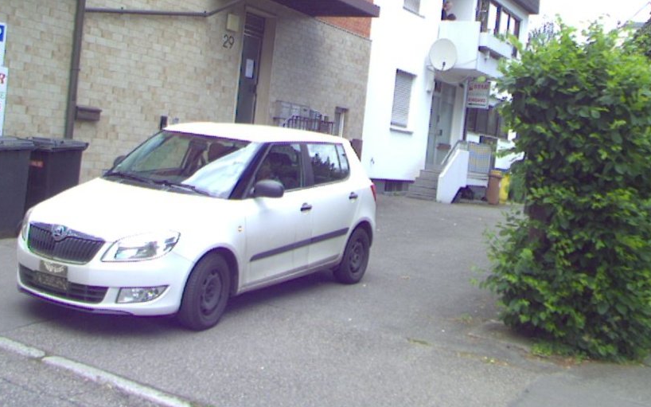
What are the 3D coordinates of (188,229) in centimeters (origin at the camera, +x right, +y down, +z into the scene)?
(-100, 18, 572)

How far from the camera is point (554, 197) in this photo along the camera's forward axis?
623cm

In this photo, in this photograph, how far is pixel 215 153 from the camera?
290 inches

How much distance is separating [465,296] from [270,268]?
97.9 inches

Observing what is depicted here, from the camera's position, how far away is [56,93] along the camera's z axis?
32.6ft

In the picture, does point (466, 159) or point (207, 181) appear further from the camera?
point (466, 159)

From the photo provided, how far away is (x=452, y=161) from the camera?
76.9 feet

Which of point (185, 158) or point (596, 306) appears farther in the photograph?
point (185, 158)

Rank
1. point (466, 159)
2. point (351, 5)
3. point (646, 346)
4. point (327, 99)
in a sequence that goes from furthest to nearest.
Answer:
point (466, 159) → point (327, 99) → point (351, 5) → point (646, 346)

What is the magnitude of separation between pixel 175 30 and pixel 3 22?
3.03 metres

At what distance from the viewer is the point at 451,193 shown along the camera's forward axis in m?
20.3

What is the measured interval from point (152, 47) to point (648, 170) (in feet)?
24.6

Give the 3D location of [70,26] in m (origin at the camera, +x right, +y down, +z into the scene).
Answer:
(-3.29, -2.19, 9.96)

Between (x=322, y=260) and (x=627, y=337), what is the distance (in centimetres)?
270

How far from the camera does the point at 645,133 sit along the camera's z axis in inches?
234

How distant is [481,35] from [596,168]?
15204 mm

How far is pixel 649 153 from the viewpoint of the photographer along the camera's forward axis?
595 centimetres

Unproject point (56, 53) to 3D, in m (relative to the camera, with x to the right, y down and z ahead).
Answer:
(-3.43, -1.84, 9.85)

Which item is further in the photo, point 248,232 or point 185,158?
point 185,158

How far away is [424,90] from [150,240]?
15857 millimetres

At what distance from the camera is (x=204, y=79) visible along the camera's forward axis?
40.9 ft

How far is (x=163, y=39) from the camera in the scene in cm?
1153

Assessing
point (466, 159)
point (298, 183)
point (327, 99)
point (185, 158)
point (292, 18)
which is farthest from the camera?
point (466, 159)
